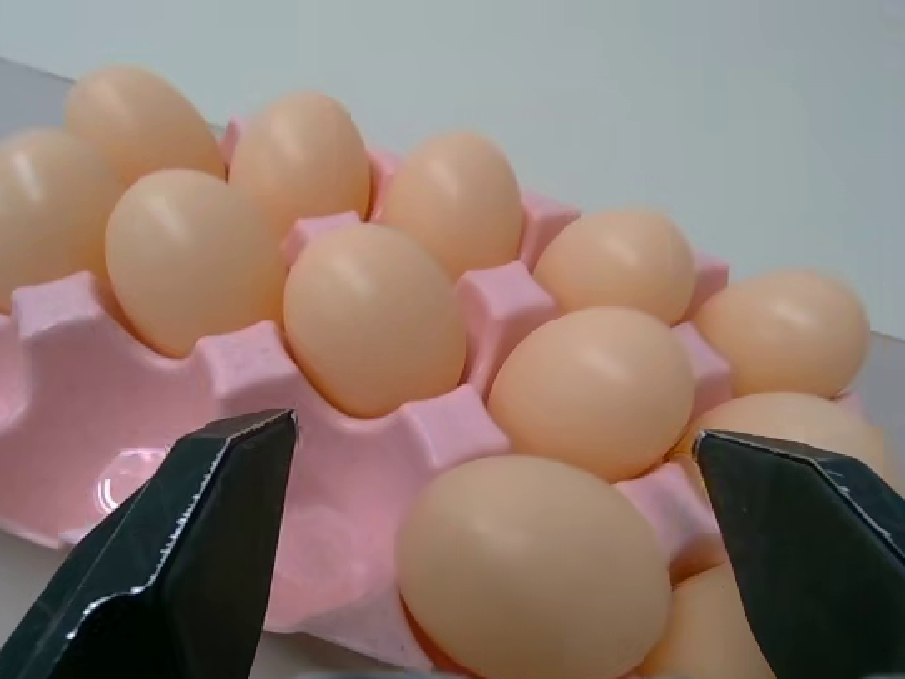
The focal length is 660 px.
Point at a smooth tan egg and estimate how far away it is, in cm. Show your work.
Position in the image: (533, 573)
Edge pixels: (398, 574), (667, 574)
Apparent size = 667 - 398 = 269 px
Real size: about 4.6 cm
Distance from the camera = focal length * real size / apparent size = 660 * 4.6 / 269 = 11.3 cm
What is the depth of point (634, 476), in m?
0.140
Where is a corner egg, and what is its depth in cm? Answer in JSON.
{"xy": [42, 192], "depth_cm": 15.0}
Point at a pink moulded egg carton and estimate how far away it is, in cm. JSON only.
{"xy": [52, 411], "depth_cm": 14.1}
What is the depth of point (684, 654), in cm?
11.0
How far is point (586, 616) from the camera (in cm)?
10.3
